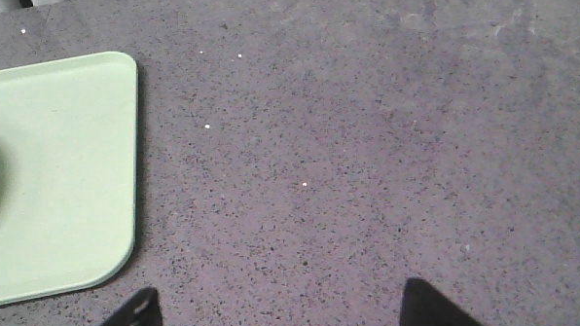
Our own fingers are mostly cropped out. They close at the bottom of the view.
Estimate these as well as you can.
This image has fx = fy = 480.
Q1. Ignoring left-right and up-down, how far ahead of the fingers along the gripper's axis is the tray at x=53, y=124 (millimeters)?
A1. roughly 343 millimeters

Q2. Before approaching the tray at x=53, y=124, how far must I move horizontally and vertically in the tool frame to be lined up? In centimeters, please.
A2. left by 21.6 centimeters, down by 3.1 centimeters

